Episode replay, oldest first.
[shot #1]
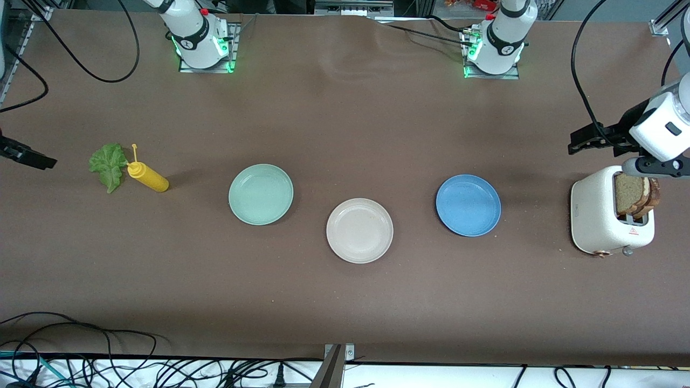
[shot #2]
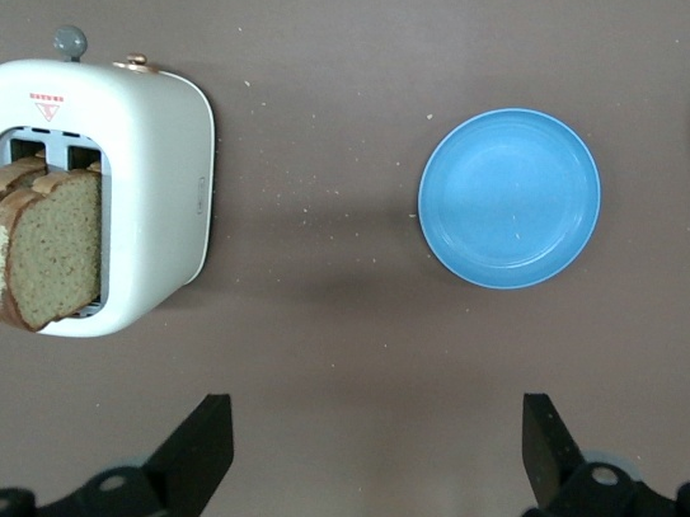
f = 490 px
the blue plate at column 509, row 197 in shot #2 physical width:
20 cm
